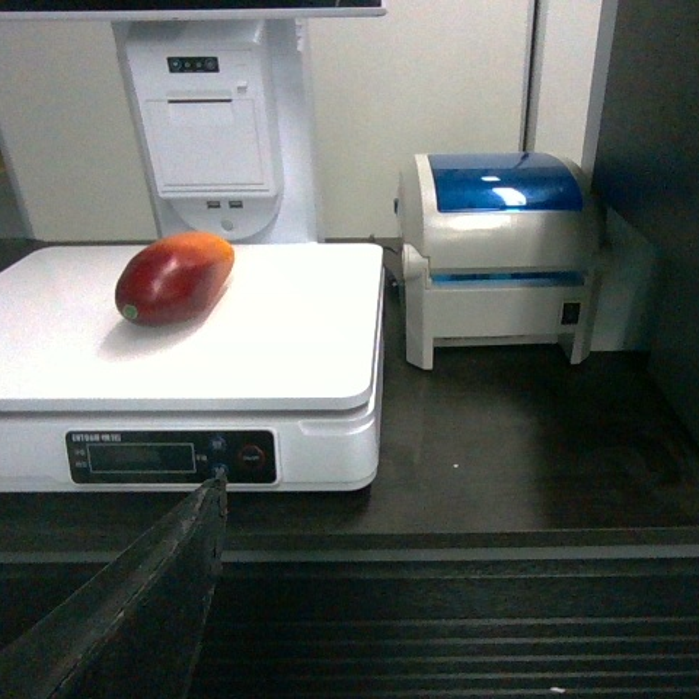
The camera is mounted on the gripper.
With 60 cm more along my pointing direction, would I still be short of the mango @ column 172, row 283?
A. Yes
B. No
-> B. No
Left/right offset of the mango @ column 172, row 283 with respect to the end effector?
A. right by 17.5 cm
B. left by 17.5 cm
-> B. left by 17.5 cm
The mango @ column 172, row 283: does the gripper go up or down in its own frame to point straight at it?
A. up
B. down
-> B. down
